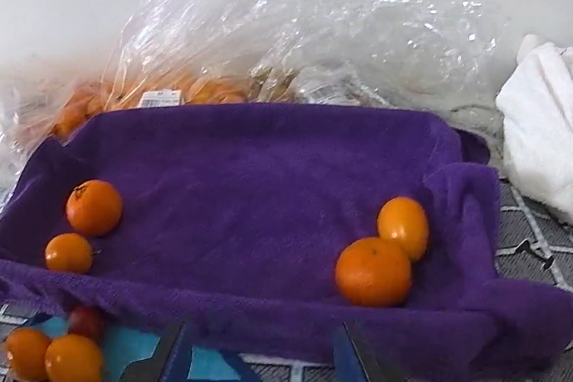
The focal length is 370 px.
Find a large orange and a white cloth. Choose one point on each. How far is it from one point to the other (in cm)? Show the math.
Large orange: at (370, 267), depth: about 18.4 cm
White cloth: at (566, 160), depth: about 20.1 cm
Offset across the image: about 18.0 cm
Depth offset = 20.1 - 18.4 = 1.7 cm
Straight-line distance = sqrt(offset across the image^2 + depth offset^2) = sqrt(18.0^2 + 1.7^2) = 18.1 cm
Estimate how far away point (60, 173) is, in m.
0.29
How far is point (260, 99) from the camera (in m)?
0.34
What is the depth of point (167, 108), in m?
0.33
